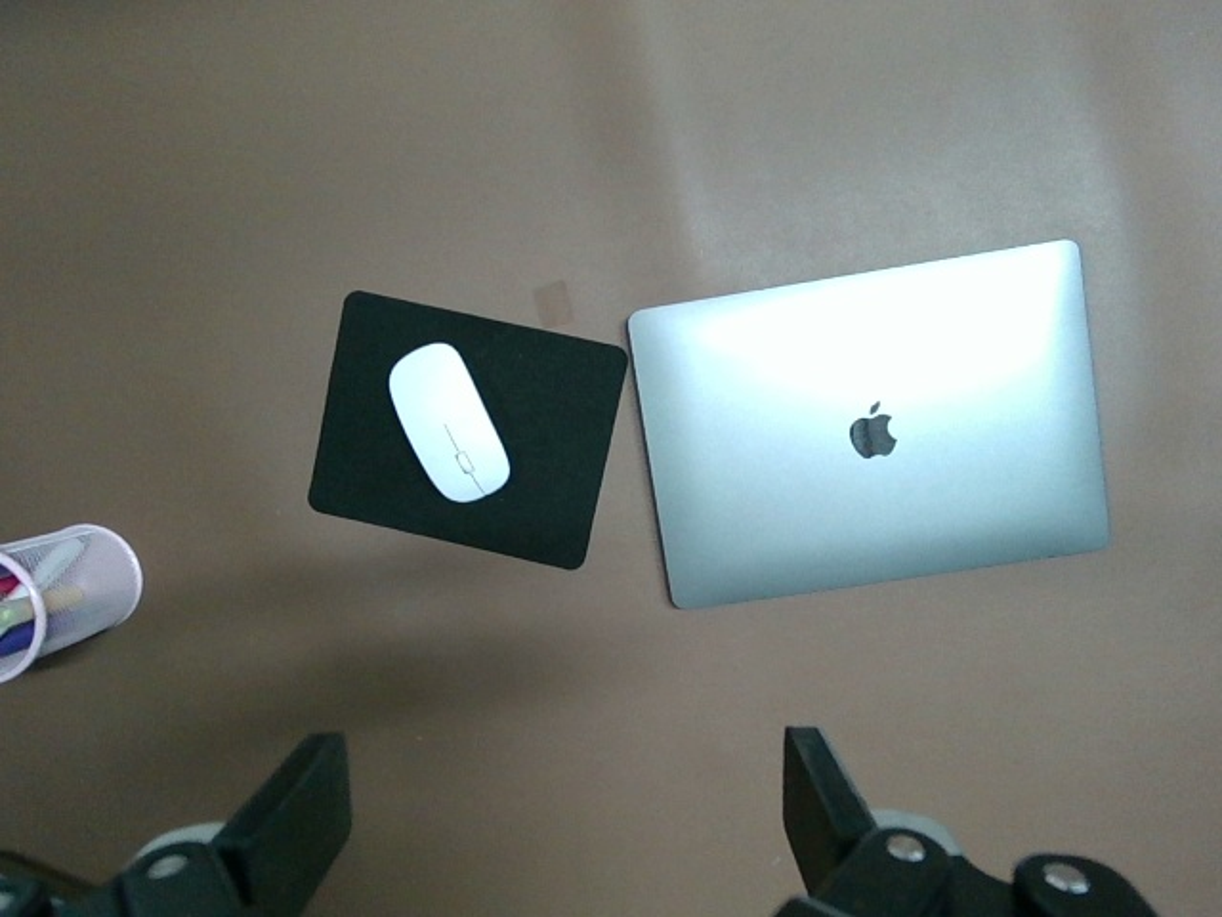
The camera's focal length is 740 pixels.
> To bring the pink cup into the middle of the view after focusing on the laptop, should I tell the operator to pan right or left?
left
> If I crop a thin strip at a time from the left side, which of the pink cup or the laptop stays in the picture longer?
the laptop
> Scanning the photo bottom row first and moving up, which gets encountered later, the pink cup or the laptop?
the laptop
